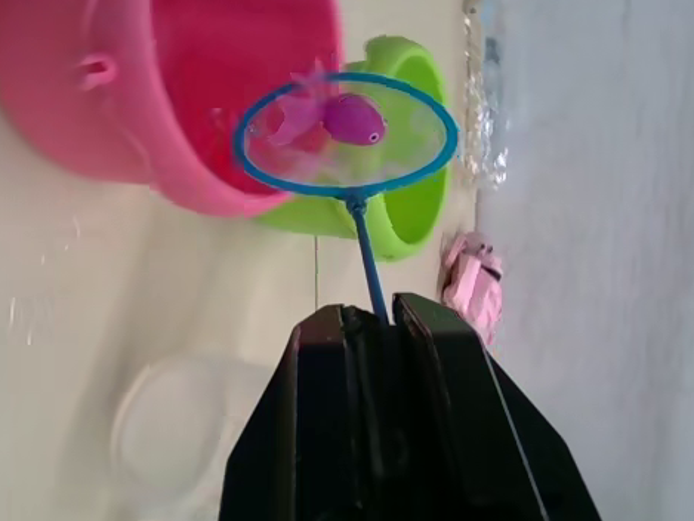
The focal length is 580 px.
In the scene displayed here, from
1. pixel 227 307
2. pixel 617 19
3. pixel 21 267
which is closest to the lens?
pixel 21 267

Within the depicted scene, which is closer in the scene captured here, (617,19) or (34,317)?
(34,317)

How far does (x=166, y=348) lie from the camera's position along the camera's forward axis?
0.929 feet

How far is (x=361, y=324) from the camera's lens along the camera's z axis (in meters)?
0.08

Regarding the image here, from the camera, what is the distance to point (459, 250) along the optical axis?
2.092ft

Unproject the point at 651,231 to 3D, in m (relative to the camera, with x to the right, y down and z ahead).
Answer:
(0.347, -0.033, 0.661)

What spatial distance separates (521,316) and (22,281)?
0.63 m

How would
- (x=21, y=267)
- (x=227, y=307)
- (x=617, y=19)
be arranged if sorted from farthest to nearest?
(x=617, y=19)
(x=227, y=307)
(x=21, y=267)

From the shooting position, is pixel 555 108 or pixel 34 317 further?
pixel 555 108

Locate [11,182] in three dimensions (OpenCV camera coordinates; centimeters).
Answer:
(-12.2, -2.8, 20.7)

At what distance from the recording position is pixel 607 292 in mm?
700

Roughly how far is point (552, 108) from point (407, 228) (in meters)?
0.40

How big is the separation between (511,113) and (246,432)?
26.67 inches

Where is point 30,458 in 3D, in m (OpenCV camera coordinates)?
(-0.127, 0.079, 0.227)

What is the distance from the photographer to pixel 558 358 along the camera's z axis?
737mm

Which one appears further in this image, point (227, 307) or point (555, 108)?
point (555, 108)

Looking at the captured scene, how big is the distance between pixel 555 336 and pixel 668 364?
0.429ft

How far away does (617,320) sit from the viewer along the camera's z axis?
2.302 ft

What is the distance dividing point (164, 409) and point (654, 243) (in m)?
0.59

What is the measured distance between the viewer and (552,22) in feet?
2.10

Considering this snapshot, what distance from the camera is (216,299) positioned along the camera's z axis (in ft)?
1.03

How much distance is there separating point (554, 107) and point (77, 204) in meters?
0.57

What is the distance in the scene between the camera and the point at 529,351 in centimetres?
74.6
